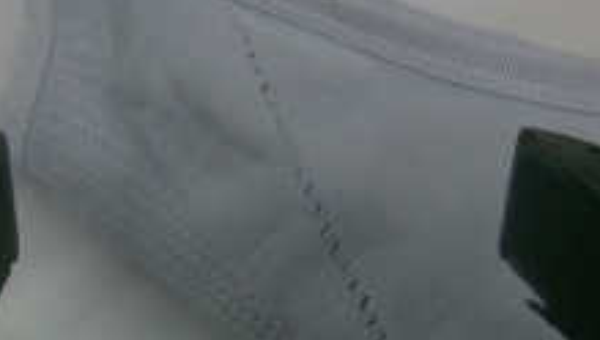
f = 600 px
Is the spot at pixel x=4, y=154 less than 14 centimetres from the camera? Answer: Yep.
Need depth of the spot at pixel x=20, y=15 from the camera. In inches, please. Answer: 7.2 inches.
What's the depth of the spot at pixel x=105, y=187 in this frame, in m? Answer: 0.138 metres.
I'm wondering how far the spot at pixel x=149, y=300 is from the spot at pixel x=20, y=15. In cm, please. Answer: 10.2 centimetres.
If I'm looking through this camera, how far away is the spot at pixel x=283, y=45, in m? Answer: 0.150 metres.
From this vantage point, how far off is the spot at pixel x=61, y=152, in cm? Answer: 13.7 centimetres.
